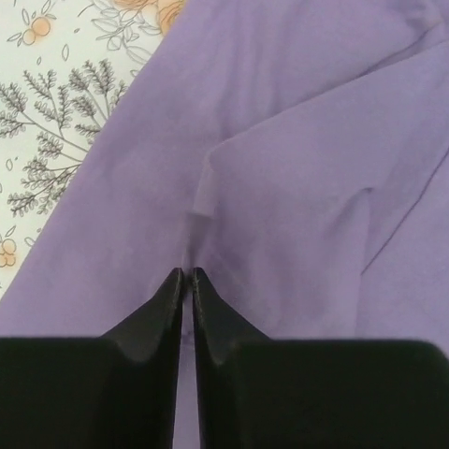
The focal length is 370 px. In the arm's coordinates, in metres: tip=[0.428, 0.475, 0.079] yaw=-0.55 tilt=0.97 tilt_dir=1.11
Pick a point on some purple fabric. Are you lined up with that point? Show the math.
Purple fabric: pixel (295, 150)
Going straight down, the gripper lands at: (198, 272)
Gap right in the image ≈ 0.049 m
Gap up in the image ≈ 0.063 m
Image right, in the arm's axes = (cos(yaw), sin(yaw)) = (cos(-0.55), sin(-0.55)) = (0.853, -0.523)
Image up, in the arm's axes = (-sin(yaw), cos(yaw)) = (0.523, 0.853)
Move = gap right × image right + gap up × image up = 0.049 × (0.853, -0.523) + 0.063 × (0.523, 0.853) = (0.075, 0.028) m
Goal = tip + move = (0.428, 0.475) + (0.075, 0.028) = (0.503, 0.503) m
Distance to move = √(0.075² + 0.028²) = 0.080 m
Lined up (within 0.02 m)? 0.080 ≥ 0.02, so no
